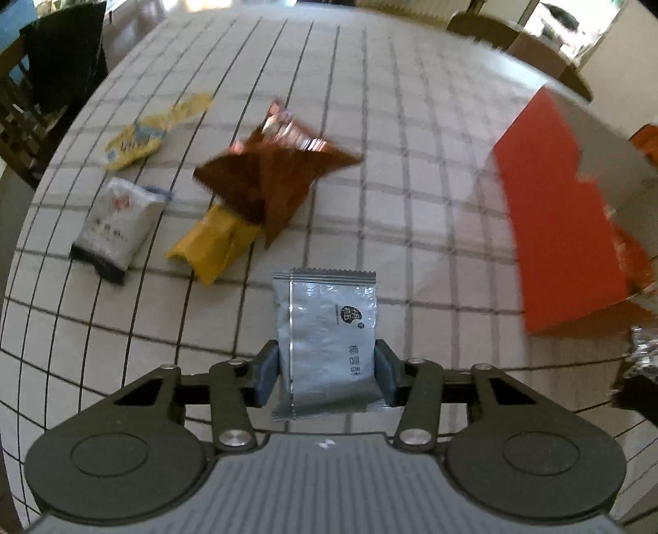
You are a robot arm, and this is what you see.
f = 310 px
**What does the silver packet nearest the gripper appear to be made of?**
It appears to be made of a foil-like plastic film.

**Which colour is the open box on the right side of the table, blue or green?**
Red.

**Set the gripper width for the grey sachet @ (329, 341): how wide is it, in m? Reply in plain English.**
It measures about 0.042m.

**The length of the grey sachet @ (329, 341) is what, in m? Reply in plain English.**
around 0.065m

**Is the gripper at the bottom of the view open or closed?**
It is open.

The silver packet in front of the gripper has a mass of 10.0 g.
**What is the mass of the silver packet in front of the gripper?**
10.0 g.

